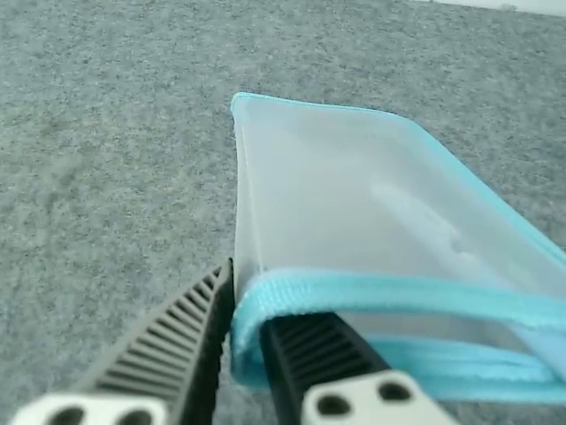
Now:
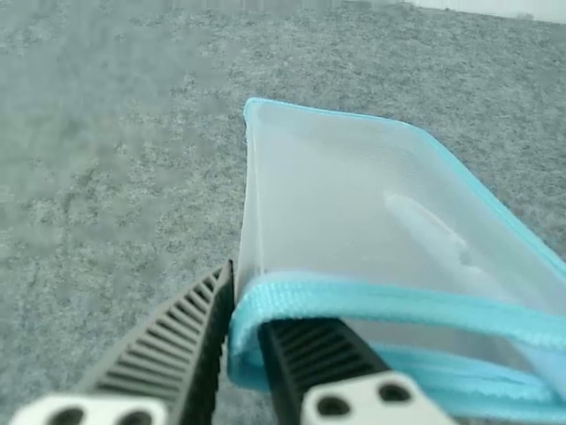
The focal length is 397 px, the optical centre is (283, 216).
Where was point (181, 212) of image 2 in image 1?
[166, 211]
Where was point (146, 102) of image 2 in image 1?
[128, 99]
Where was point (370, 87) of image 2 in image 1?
[355, 80]
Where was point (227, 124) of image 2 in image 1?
[212, 120]
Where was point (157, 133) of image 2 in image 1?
[141, 130]
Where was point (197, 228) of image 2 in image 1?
[183, 226]
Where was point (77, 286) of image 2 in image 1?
[61, 289]
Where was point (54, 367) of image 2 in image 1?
[40, 372]
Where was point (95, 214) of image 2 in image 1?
[78, 216]
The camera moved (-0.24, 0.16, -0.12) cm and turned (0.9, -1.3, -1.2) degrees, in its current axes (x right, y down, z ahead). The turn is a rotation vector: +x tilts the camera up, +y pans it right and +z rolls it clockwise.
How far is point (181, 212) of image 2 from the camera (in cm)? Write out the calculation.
In image 1: (166, 211)
Lens distortion: small
Without the rotation = (166, 211) rotated by (-0.9, 1.3, 1.2) degrees = (176, 215)
Parallax in x = 176 - 181 = -5 px, too small to triangulate
Depth by eye ~ 23.1 cm
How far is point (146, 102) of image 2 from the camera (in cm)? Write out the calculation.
In image 1: (128, 99)
Lens distortion: small
Without the rotation = (128, 99) rotated by (-0.9, 1.3, 1.2) degrees = (141, 104)
Parallax in x = 141 - 146 = -5 px, too small to triangulate
Depth by eye ~ 27.2 cm
